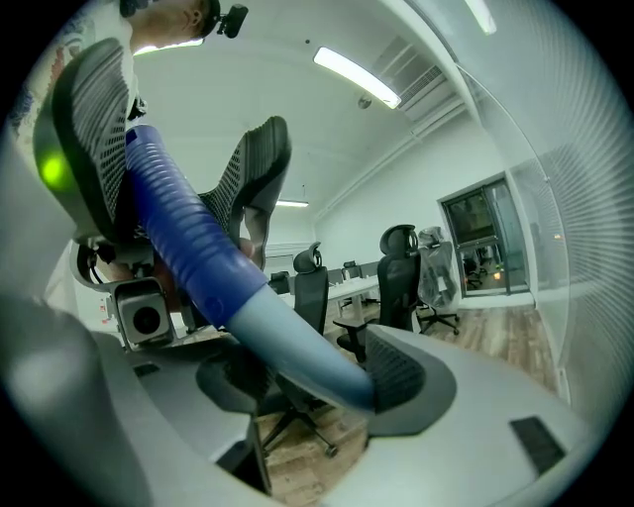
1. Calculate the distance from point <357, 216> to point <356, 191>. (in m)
About 0.715 meters.
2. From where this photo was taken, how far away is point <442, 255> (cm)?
About 153.2 centimeters.
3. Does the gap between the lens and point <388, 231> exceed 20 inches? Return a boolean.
True
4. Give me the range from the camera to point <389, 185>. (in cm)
About 308.6 centimeters.
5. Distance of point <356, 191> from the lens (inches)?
About 157.2 inches.
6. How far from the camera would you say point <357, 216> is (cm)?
About 406.7 centimeters.
